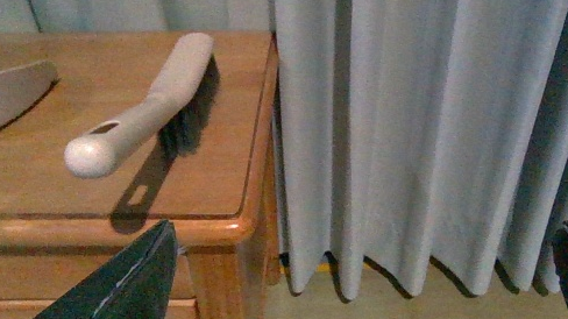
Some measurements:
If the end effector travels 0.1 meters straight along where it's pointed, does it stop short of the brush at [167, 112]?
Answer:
Yes
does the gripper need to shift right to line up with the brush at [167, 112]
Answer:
No
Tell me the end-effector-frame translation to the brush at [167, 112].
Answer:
0.126 meters to the left, 0.089 meters down, 0.232 meters forward
